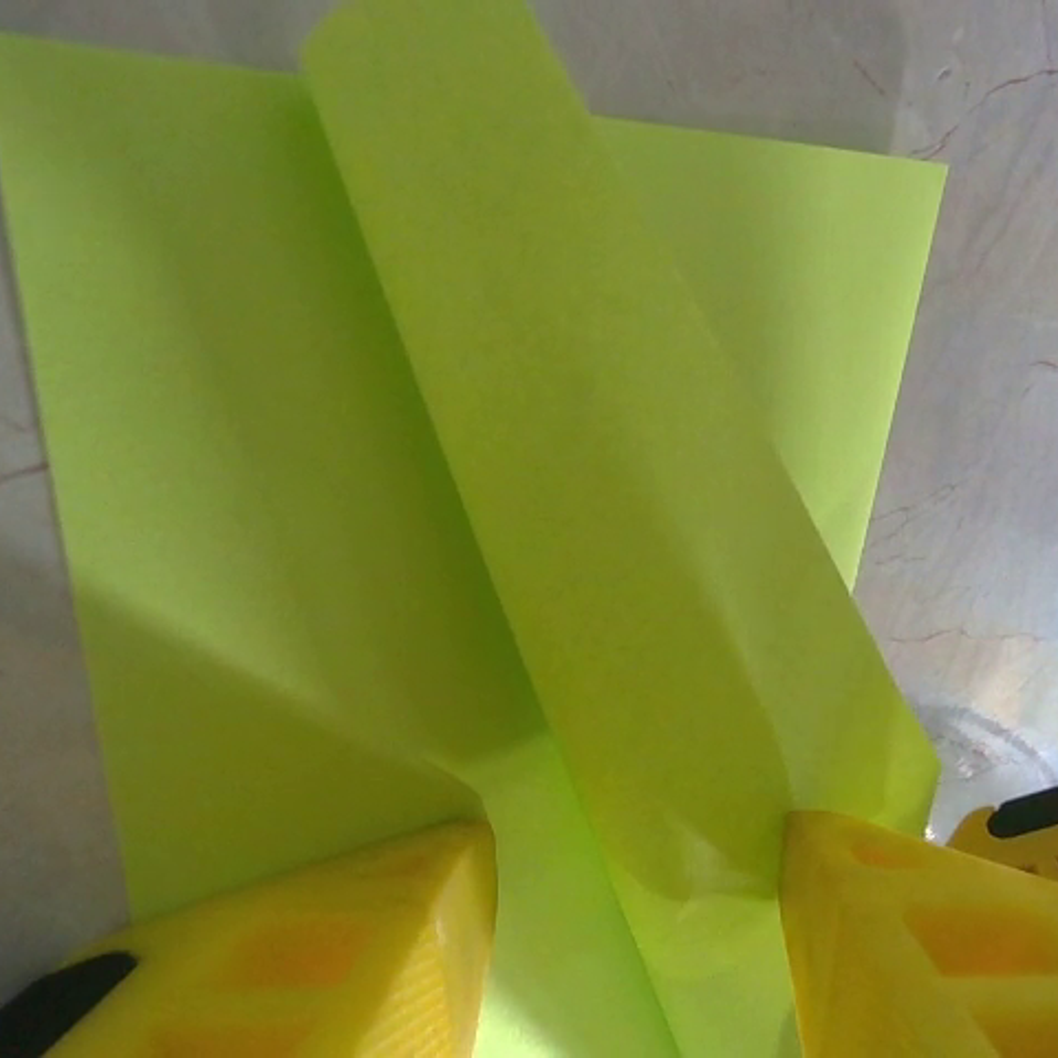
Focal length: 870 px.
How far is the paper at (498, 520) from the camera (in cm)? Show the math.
Physical size ≈ 5.7 cm
Endpoints: (76, 596), (781, 470)
Size in pixels = √((781 - 76)² + (596 - 470)²) = 716 px
Depth = focal length · physical size / size in pixels = 870 · 5.7 / 716 = 6.9 cm
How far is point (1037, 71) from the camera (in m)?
0.116
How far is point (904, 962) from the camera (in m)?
0.062
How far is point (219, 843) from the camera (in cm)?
7.1
